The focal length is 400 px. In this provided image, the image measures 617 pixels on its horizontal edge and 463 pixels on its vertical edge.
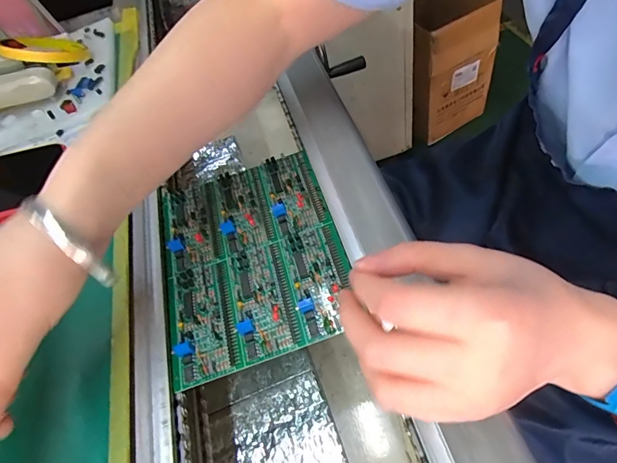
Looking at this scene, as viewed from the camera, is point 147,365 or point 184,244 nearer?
point 147,365

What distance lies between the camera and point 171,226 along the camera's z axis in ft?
1.061

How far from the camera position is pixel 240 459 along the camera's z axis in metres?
0.308

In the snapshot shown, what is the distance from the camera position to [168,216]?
33.1 centimetres

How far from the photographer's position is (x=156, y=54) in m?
0.253

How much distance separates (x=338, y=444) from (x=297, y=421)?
36mm

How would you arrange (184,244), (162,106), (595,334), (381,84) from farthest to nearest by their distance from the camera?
(381,84) → (184,244) → (162,106) → (595,334)

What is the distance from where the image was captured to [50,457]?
23.7 centimetres

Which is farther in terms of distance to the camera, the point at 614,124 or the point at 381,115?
the point at 381,115

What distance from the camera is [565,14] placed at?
212 mm

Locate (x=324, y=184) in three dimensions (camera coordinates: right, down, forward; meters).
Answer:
(0.013, -0.037, 0.312)

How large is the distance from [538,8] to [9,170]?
0.438 m

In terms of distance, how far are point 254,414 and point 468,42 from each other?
3.705 ft

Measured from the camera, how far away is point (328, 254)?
11.03 inches

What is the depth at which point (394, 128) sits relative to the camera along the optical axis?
3.758 ft

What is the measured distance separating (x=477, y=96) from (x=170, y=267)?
1265 mm

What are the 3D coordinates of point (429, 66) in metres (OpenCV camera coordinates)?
(0.335, -0.454, 1.067)

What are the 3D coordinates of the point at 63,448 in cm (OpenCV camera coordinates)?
(-14.0, 12.5, 24.0)

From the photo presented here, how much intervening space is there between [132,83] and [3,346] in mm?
149

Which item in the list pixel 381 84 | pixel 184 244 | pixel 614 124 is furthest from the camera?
pixel 381 84

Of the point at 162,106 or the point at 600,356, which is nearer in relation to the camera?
the point at 600,356

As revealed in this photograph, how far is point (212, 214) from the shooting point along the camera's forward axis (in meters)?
0.325

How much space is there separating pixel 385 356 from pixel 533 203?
33.8 cm
